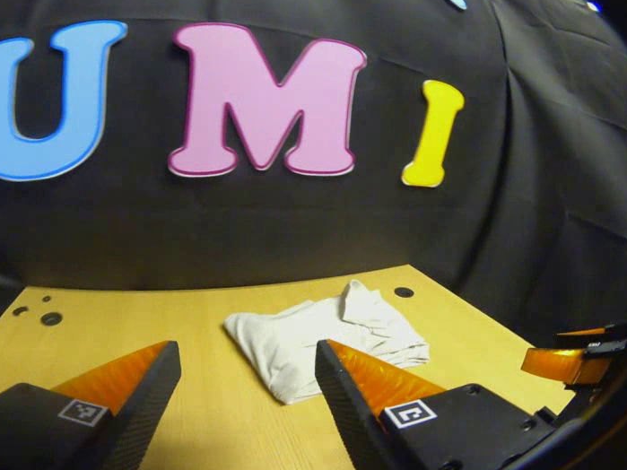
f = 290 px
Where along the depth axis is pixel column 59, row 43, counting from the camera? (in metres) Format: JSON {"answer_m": 0.182}
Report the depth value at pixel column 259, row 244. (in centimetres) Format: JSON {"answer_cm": 53.3}
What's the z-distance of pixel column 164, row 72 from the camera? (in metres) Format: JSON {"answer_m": 0.295}
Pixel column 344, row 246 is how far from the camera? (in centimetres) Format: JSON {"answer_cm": 63.2}
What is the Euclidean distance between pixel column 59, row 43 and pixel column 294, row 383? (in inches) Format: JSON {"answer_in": 27.0}
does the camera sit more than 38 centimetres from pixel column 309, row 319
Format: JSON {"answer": true}
